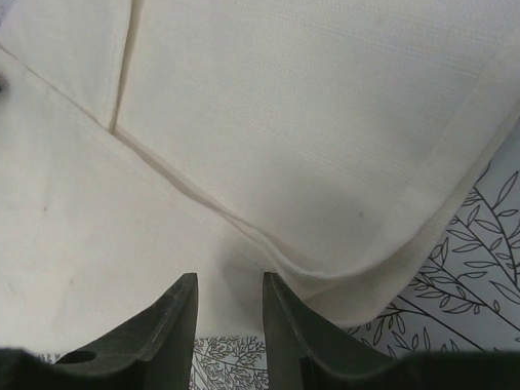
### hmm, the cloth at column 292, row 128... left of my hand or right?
Right

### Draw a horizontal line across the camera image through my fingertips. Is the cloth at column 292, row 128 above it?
Yes

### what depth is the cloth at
13.9 cm

